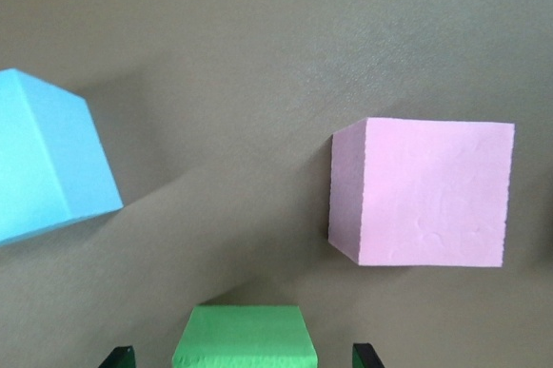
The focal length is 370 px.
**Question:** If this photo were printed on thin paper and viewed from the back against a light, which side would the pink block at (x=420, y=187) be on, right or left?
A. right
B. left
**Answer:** B

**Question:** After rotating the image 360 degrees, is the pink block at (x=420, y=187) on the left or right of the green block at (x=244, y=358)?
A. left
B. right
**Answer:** B

